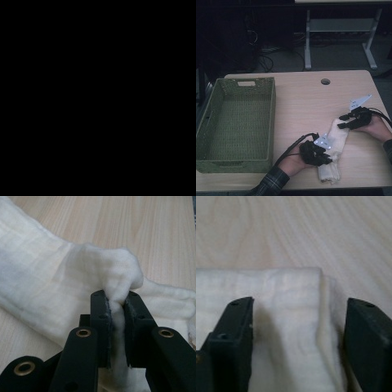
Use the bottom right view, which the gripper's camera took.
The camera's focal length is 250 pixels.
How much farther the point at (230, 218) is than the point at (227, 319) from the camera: 71 mm.
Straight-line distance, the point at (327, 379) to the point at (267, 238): 87 mm.
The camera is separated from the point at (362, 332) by 81 mm.
